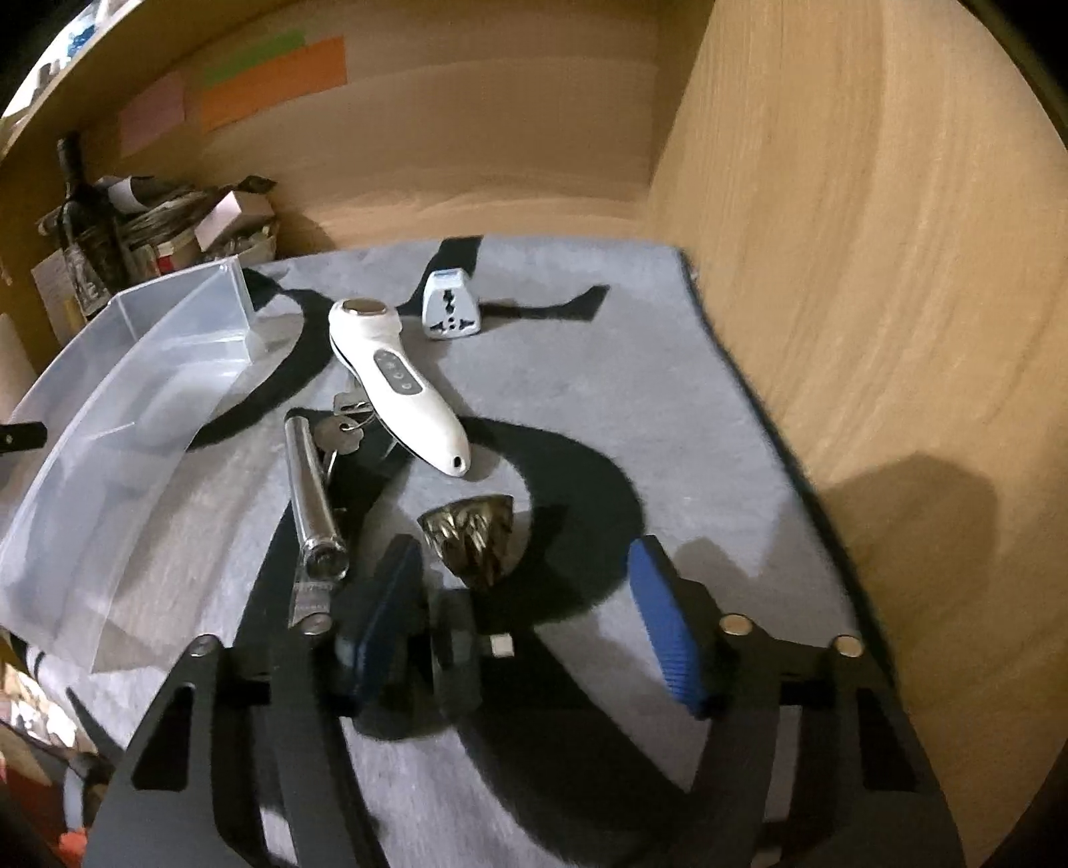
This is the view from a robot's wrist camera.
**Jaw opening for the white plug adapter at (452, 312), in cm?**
3 centimetres

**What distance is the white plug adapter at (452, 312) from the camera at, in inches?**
10 inches

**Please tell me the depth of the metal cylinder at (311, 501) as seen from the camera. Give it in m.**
0.14 metres

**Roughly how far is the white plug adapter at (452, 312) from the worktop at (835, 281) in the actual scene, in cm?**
21 centimetres

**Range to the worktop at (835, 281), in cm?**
12 centimetres

